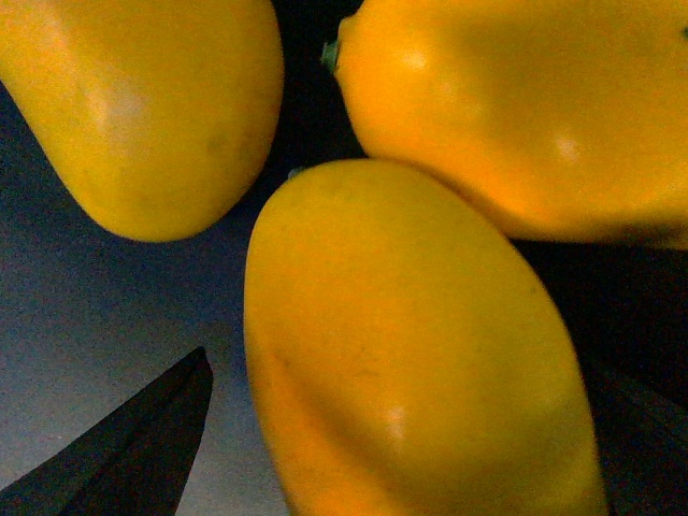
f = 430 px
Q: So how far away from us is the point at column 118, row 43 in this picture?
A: About 2.8 in.
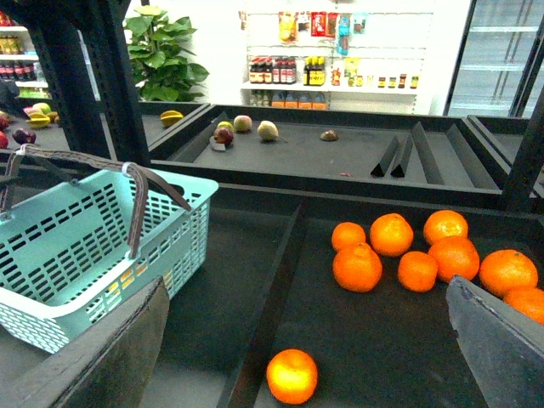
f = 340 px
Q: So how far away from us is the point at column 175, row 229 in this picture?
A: About 22.7 in.
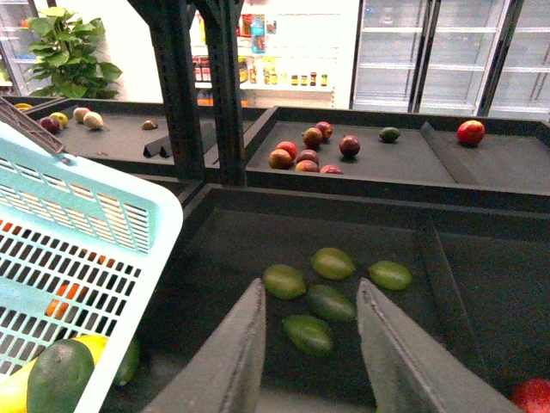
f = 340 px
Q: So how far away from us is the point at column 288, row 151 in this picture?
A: About 45.3 in.
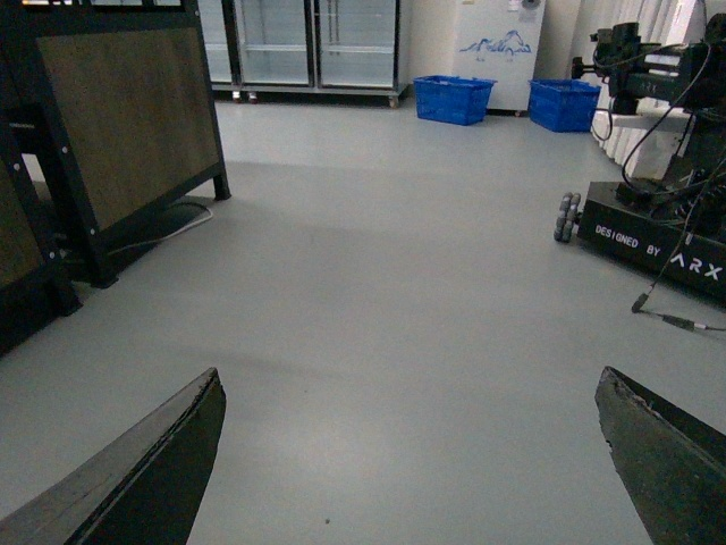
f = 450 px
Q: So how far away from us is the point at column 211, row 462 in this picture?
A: About 3.7 in.
